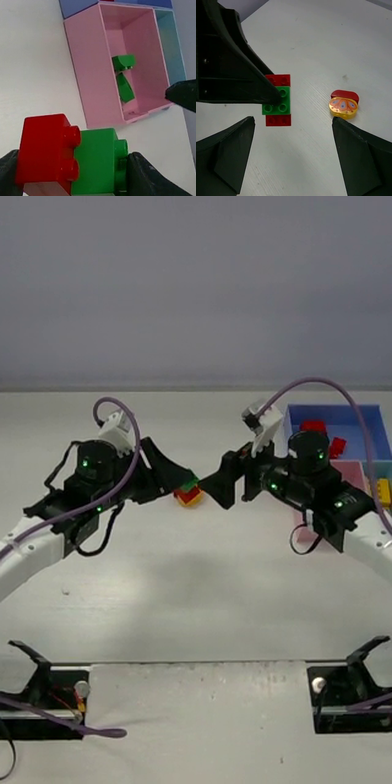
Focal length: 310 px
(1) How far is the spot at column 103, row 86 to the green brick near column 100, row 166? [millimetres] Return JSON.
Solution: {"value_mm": 305}
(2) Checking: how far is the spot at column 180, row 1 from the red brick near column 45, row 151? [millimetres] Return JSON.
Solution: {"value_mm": 688}
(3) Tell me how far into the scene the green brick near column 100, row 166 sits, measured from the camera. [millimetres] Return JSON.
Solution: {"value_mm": 132}
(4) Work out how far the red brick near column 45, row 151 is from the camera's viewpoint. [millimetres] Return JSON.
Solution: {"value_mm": 123}
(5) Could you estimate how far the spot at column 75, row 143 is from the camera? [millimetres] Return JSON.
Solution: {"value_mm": 133}
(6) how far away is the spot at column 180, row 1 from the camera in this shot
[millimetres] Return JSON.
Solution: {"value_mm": 733}
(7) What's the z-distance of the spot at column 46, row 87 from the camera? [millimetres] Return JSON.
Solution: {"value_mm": 419}
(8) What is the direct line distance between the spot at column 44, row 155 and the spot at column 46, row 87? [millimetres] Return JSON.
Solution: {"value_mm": 303}
